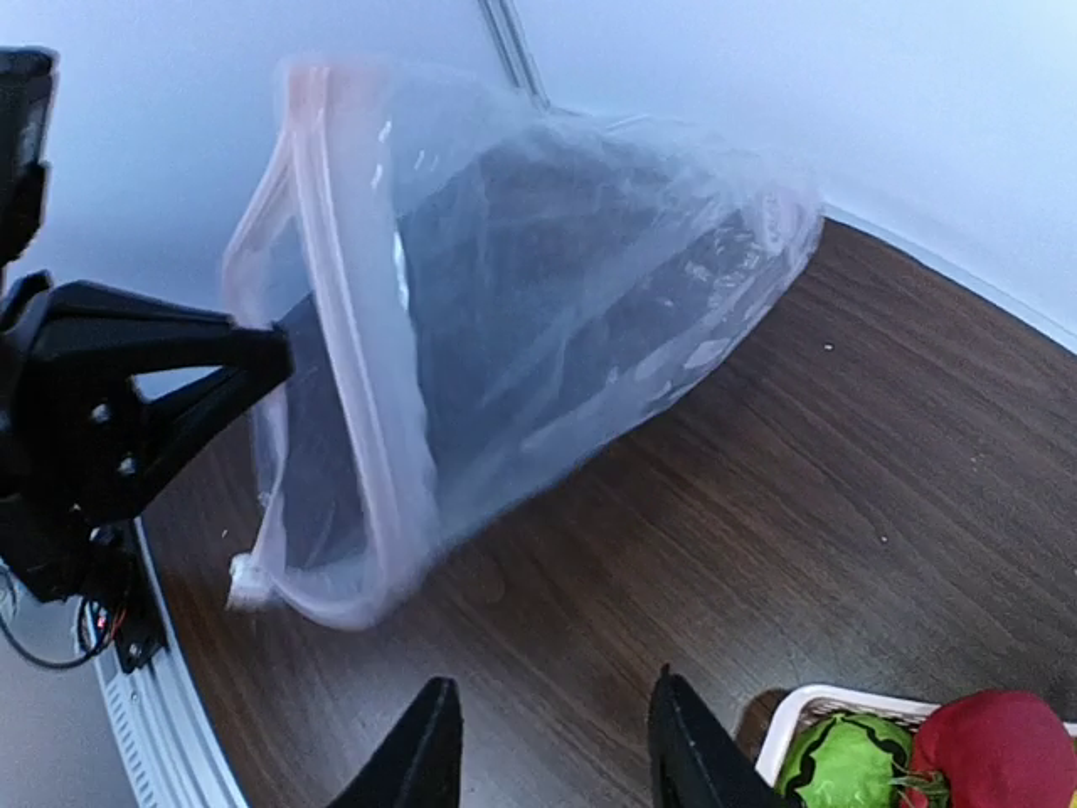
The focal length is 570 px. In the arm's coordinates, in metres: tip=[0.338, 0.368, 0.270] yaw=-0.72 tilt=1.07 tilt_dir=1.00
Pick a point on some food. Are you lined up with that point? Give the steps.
Food: at (843, 765)
Going straight down, the gripper lands at: (671, 741)
Gap right in the picture ≈ 0.083 m
Gap up in the picture ≈ -0.027 m
Picture right, in the arm's axes = (cos(yaw), sin(yaw)) = (cos(-0.72), sin(-0.72)) = (0.752, -0.659)
Picture up, in the arm's axes = (-sin(yaw), cos(yaw)) = (0.659, 0.752)
Move = gap right × picture right + gap up × picture up = 0.083 × (0.752, -0.659) + (-0.027) × (0.659, 0.752) = (0.045, -0.075) m
Target = tip + move = (0.338, 0.368) + (0.045, -0.075) = (0.383, 0.293) m
Length of the move = √(0.045² + (-0.075)²) = 0.087 m
Lined up (within 0.02 m)? 0.087 ≥ 0.02, so no
